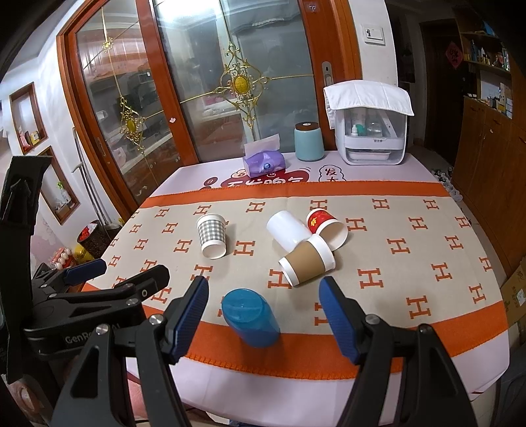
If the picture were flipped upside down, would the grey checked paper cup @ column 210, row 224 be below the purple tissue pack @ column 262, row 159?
no

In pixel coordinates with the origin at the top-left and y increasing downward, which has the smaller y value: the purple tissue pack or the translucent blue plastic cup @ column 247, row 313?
the purple tissue pack

